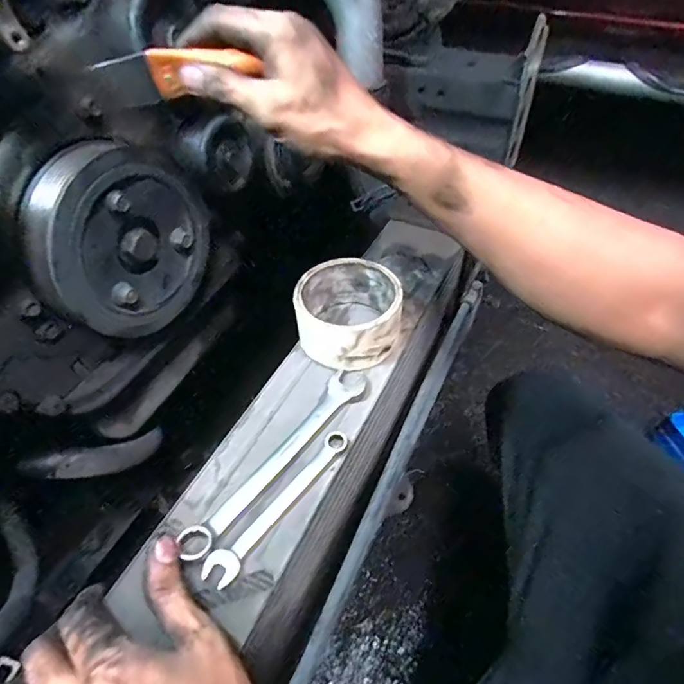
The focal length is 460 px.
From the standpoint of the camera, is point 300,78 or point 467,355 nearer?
point 300,78

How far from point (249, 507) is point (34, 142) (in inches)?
11.83

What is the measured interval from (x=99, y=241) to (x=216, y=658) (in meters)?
0.29

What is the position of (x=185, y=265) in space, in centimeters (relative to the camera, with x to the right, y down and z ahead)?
(-14.4, -7.1, 42.1)

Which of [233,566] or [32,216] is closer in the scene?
[233,566]

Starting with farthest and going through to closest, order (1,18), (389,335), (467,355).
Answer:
(467,355)
(389,335)
(1,18)

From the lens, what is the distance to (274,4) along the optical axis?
1.421ft

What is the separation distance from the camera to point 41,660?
23.6 centimetres

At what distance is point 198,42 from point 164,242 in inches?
6.21

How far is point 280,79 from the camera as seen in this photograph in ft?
0.94

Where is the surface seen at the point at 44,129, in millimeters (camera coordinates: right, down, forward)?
(-214, -153, 328)

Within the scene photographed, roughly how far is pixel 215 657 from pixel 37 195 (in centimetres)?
32.4

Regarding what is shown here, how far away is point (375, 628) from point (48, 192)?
73.0 cm

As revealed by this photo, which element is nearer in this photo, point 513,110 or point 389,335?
point 389,335

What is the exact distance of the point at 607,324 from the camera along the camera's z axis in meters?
0.34

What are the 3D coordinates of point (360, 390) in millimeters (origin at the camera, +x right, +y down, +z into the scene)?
(15, 39, 367)

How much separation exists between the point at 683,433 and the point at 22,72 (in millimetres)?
1137

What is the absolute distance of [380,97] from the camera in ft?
2.01

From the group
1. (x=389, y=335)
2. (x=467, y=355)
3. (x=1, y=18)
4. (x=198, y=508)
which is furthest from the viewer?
(x=467, y=355)

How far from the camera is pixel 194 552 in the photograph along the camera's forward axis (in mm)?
296

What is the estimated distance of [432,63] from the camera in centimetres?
57.8

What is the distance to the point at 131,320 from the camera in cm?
38.1

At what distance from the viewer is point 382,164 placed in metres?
0.31
